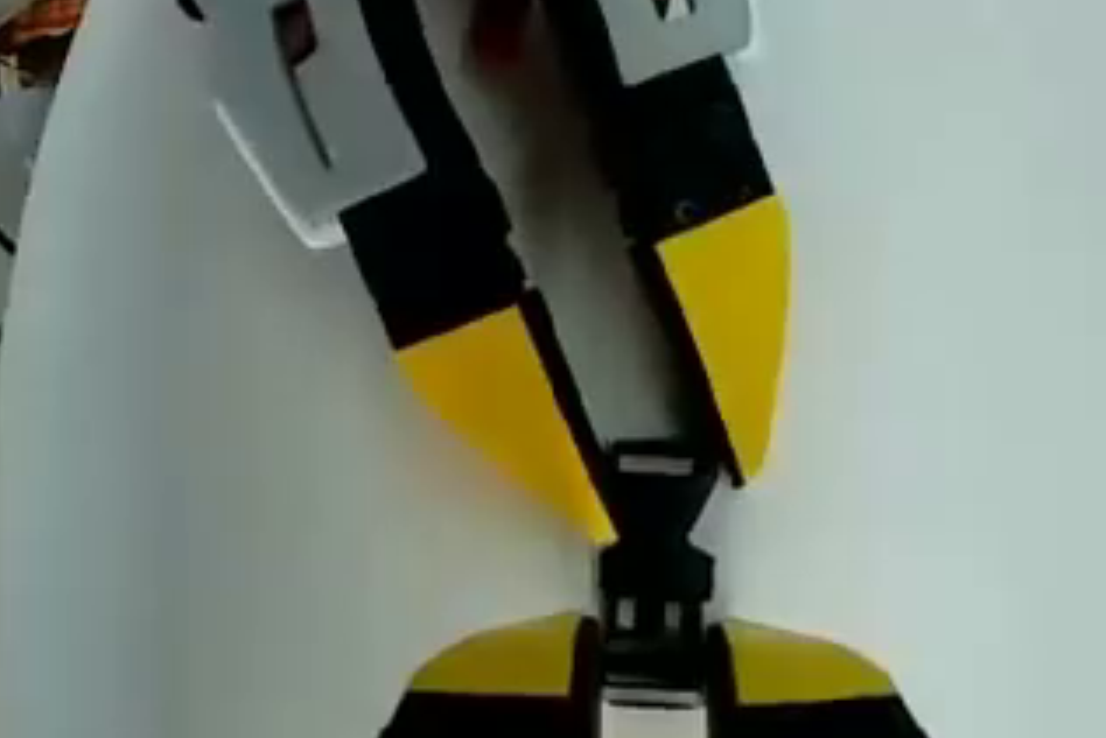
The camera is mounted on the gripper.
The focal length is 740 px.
<question>open gripper how much for the small black buckle? Report lengths in millimetres.</question>
<answer>21 millimetres</answer>
<question>Compute the depth of the small black buckle in camera coordinates. Report lengths in millimetres.</question>
<answer>130 millimetres</answer>
